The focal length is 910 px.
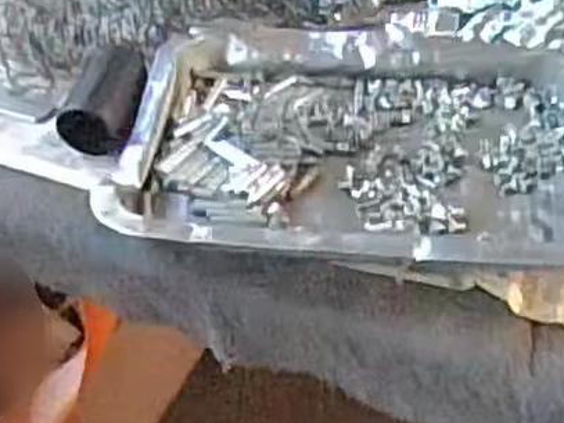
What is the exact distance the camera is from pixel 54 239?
483 millimetres

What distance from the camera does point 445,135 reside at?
0.507 metres

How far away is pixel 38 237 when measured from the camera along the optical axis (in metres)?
0.486

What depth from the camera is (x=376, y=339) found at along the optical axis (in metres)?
0.422

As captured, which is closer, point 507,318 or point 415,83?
point 507,318

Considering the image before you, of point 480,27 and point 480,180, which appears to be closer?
point 480,180

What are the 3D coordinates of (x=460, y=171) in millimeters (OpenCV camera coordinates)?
(97, -22, 487)

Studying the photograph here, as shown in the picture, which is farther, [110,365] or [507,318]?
[110,365]

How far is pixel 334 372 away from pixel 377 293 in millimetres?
48

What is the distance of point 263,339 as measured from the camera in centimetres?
45.1

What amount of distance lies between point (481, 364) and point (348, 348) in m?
0.065

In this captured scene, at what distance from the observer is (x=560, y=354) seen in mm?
405

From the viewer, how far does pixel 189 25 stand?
0.565 m

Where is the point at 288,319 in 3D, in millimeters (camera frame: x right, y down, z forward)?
(3, 52, 436)

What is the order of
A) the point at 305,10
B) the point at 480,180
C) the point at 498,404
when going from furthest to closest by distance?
the point at 305,10
the point at 480,180
the point at 498,404

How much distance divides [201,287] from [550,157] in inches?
7.87

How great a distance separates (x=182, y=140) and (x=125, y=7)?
5.21 inches

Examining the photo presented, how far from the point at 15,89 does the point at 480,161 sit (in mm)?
281

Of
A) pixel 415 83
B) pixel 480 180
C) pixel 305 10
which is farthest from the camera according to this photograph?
pixel 305 10

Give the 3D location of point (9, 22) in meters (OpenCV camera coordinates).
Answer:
(-0.173, -0.120, 0.596)

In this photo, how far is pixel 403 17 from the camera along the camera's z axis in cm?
59.0

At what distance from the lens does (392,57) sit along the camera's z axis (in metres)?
0.544

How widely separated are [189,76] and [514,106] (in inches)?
7.63
